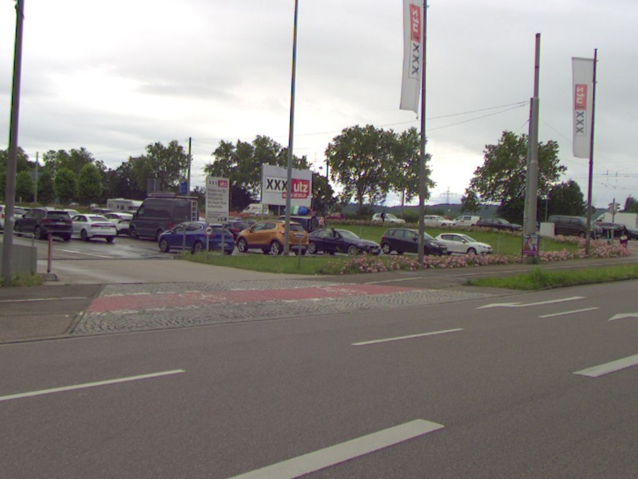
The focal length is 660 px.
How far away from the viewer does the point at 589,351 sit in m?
9.26

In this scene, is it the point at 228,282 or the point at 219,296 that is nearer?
the point at 219,296

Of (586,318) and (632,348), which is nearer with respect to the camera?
(632,348)

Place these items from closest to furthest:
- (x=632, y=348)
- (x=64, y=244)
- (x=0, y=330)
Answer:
(x=0, y=330), (x=632, y=348), (x=64, y=244)

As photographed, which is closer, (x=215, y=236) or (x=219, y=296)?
(x=219, y=296)

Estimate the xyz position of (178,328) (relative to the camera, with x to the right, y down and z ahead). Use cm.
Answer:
(-222, 135, 1011)

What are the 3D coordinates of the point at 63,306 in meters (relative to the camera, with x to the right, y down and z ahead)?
(-4.50, 1.15, 11.05)

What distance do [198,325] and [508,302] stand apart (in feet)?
28.4

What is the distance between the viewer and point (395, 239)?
42.1 m

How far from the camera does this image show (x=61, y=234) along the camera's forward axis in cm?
3225

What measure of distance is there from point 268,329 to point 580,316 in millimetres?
6568

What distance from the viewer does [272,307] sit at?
43.2 feet

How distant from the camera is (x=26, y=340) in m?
8.39

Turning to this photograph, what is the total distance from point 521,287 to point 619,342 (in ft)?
33.5

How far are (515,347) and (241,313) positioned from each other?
483cm

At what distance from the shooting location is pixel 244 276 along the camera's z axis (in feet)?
61.8

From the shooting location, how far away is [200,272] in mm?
19484

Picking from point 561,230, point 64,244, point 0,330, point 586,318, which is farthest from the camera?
point 561,230

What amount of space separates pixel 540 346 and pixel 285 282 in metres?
9.26

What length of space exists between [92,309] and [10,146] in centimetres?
456

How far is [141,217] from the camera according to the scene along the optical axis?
124 feet

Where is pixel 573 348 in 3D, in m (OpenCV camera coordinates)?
(3.34, 1.40, 9.48)

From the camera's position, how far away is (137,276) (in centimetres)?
1675
